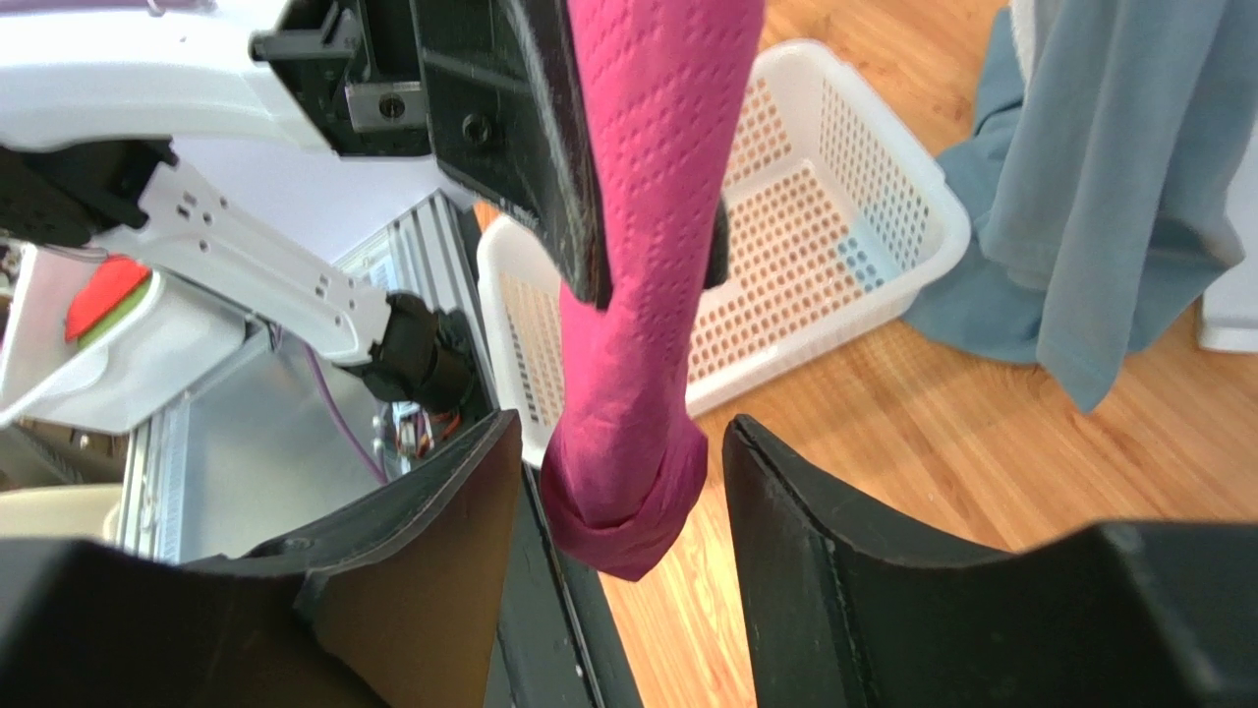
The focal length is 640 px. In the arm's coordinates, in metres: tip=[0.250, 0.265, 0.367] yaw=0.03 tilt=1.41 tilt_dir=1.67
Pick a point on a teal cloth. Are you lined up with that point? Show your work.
Teal cloth: pixel (1089, 170)
Going straight down, the gripper lands at: (832, 610)
Offset right in the picture ≈ 0.145 m
Offset up in the picture ≈ 0.113 m
Picture right, in the arm's axes = (cos(yaw), sin(yaw)) = (cos(0.03), sin(0.03)) = (1.000, 0.030)
Picture up, in the arm's axes = (-sin(yaw), cos(yaw)) = (-0.030, 1.000)
Move = offset right × picture right + offset up × picture up = 0.145 × (1.000, 0.030) + 0.113 × (-0.030, 1.000) = (0.142, 0.117) m
New position = tip + move = (0.250, 0.265) + (0.142, 0.117) = (0.392, 0.382) m
Length of the move = √(0.142² + 0.117²) = 0.184 m
Lined up (within 0.02 m)? 0.184 ≥ 0.02, so no
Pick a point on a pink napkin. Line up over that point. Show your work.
Pink napkin: pixel (665, 52)
Going straight down, the gripper lands at: (832, 610)
Offset right in the picture ≈ 0.045 m (measured parallel to the ground, though from here the point appears left of the landing spot)
Offset up in the picture ≈ -0.003 m
Picture right, in the arm's axes = (cos(yaw), sin(yaw)) = (cos(0.03), sin(0.03)) = (1.000, 0.030)
Picture up, in the arm's axes = (-sin(yaw), cos(yaw)) = (-0.030, 1.000)
Move = offset right × picture right + offset up × picture up = 0.045 × (1.000, 0.030) + (-0.003) × (-0.030, 1.000) = (0.045, -0.002) m
New position = tip + move = (0.250, 0.265) + (0.045, -0.002) = (0.295, 0.263) m
Length of the move = √(0.045² + (-0.002)²) = 0.045 m
Lined up before moving (within 0.02 m)? 0.045 ≥ 0.02, so no
